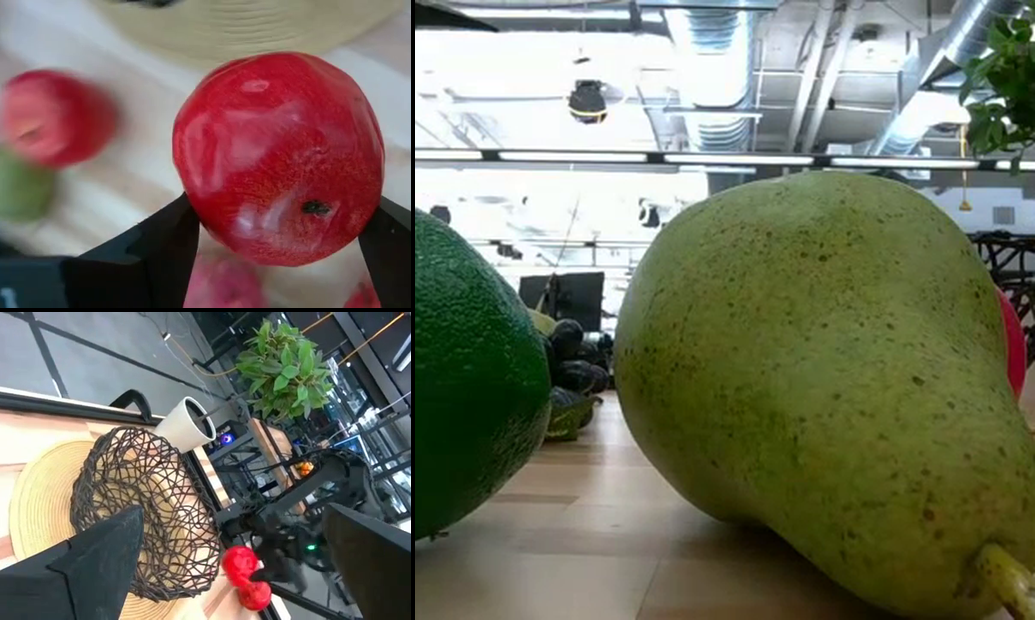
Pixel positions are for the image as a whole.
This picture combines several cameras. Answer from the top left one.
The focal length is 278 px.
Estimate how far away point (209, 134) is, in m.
0.08
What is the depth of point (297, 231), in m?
0.08
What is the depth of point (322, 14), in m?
0.20
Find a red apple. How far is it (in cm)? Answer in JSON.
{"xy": [278, 154], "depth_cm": 7.2}
